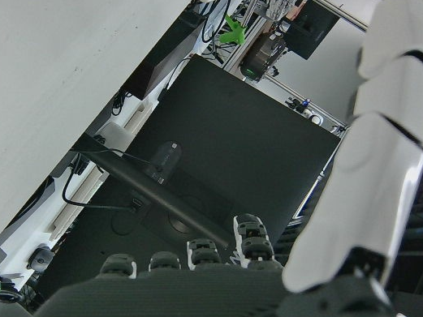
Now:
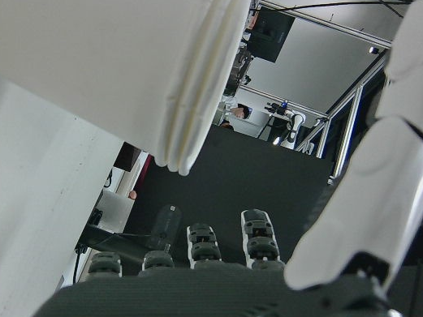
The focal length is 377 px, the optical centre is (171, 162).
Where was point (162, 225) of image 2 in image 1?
[160, 159]
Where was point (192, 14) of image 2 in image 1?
out of view
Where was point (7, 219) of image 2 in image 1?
[21, 60]
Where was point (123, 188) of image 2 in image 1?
[131, 126]
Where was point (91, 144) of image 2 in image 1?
[113, 37]
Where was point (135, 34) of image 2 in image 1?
out of view
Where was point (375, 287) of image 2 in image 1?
on the gripper
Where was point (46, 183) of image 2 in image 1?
[64, 49]
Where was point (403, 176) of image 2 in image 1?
moved
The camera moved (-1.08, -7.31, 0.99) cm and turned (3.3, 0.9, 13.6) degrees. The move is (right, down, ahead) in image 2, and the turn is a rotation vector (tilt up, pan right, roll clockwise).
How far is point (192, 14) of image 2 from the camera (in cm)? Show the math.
Match in image 1: out of view, so can't triangulate
Estimated depth ≈ 12.7 cm
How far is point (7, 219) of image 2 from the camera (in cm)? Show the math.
Match in image 1: (21, 60)
Lens distortion: small
Corrected for the turn = (21, 60) rotated by (-3.3, -0.9, -13.6) degrees = (-1, 121)
Disparity in y = 121 - 219 = -98 px
Pixels from centre = 121 - 162 = -41 px
Depth = (focal length × move down - pixels from centre × move ahead) / disparity = (377 × (-7.31) - (-41) × 0.99) / (-98) = (-2755.87 - (-40.59)) / (-98) = -2715.28 / (-98) = 27.7 cm
